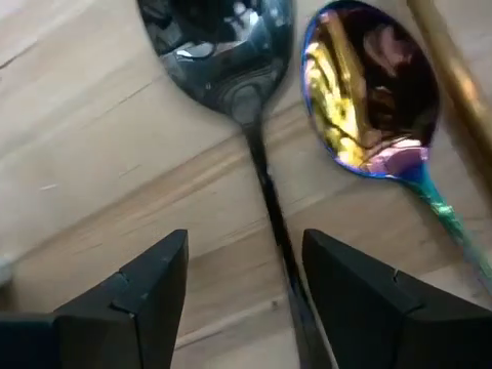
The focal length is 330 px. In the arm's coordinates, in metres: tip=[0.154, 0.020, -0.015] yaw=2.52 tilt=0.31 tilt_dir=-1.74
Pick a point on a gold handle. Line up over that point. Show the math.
Gold handle: at (474, 113)
Going straight down, the gripper lands at: (250, 242)
Gap right in the image ≈ 0.067 m
Gap up in the image ≈ 0.042 m
Image right, in the arm's axes = (cos(yaw), sin(yaw)) = (cos(2.52), sin(2.52)) = (-0.813, 0.582)
Image up, in the arm's axes = (-sin(yaw), cos(yaw)) = (-0.582, -0.813)
Move = gap right × image right + gap up × image up = 0.067 × (-0.813, 0.582) + 0.042 × (-0.582, -0.813) = (-0.079, 0.005) m
New position = tip + move = (0.154, 0.020) + (-0.079, 0.005) = (0.075, 0.025) m
Length of the move = √((-0.079)² + 0.005²) = 0.079 m
Lined up before the move (within 0.02 m)? 0.079 ≥ 0.02, so no
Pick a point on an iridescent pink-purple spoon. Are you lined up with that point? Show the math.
Iridescent pink-purple spoon: at (366, 92)
Going straight down, the gripper lands at: (250, 242)
Gap right in the image ≈ 0.034 m
Gap up in the image ≈ 0.047 m
Image right, in the arm's axes = (cos(yaw), sin(yaw)) = (cos(2.52), sin(2.52)) = (-0.813, 0.582)
Image up, in the arm's axes = (-sin(yaw), cos(yaw)) = (-0.582, -0.813)
Move = gap right × image right + gap up × image up = 0.034 × (-0.813, 0.582) + 0.047 × (-0.582, -0.813) = (-0.055, -0.018) m
New position = tip + move = (0.154, 0.020) + (-0.055, -0.018) = (0.099, 0.002) m
Length of the move = √((-0.055)² + (-0.018)²) = 0.058 m
Lined up (within 0.02 m)? 0.058 ≥ 0.02, so no
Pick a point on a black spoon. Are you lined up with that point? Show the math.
Black spoon: at (217, 41)
Going straight down, the gripper lands at: (250, 242)
Gap right in the image ≈ -0.010 m
Gap up in the image ≈ 0.064 m
Image right, in the arm's axes = (cos(yaw), sin(yaw)) = (cos(2.52), sin(2.52)) = (-0.813, 0.582)
Image up, in the arm's axes = (-sin(yaw), cos(yaw)) = (-0.582, -0.813)
Move = gap right × image right + gap up × image up = -0.010 × (-0.813, 0.582) + 0.064 × (-0.582, -0.813) = (-0.029, -0.058) m
New position = tip + move = (0.154, 0.020) + (-0.029, -0.058) = (0.125, -0.038) m
Length of the move = √((-0.029)² + (-0.058)²) = 0.065 m
Lined up (within 0.02 m)? 0.065 ≥ 0.02, so no
